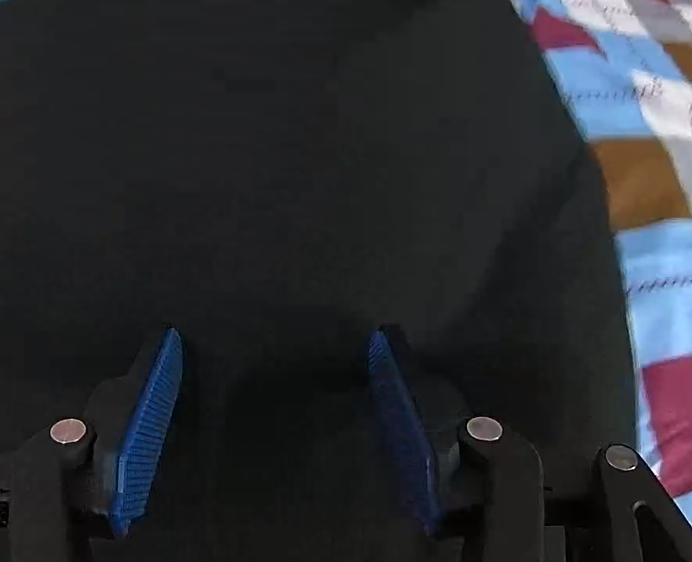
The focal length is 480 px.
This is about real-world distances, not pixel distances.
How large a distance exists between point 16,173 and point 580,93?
32.9cm

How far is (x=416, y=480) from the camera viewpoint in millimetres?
81

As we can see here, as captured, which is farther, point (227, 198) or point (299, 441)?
point (227, 198)

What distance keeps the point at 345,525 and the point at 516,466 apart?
0.072 m

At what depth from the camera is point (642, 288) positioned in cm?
21.0

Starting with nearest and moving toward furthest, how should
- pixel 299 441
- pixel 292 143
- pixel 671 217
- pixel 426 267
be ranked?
pixel 299 441, pixel 426 267, pixel 292 143, pixel 671 217

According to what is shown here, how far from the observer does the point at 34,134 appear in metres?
0.182

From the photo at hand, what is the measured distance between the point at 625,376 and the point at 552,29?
28.4 centimetres

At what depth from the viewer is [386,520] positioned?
0.417 feet

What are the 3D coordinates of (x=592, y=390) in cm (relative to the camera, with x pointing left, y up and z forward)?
(-7.9, -3.7, 13.8)

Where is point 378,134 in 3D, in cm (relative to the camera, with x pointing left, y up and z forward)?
(-1.3, 5.6, 18.0)

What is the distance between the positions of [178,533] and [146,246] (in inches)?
3.90

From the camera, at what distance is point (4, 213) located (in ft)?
0.543

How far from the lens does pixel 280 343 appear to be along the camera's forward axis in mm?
148

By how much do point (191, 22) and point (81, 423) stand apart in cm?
20.8

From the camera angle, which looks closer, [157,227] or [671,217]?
[157,227]

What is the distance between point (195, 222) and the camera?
0.544 ft

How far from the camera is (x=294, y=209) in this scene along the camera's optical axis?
0.168 metres

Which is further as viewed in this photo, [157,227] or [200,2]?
[200,2]

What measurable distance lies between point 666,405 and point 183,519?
199mm

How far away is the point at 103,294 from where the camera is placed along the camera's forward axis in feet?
0.506

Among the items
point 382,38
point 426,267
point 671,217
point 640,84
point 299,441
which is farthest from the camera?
point 640,84

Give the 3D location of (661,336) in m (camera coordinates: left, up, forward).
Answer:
(-0.152, -0.031, 0.196)
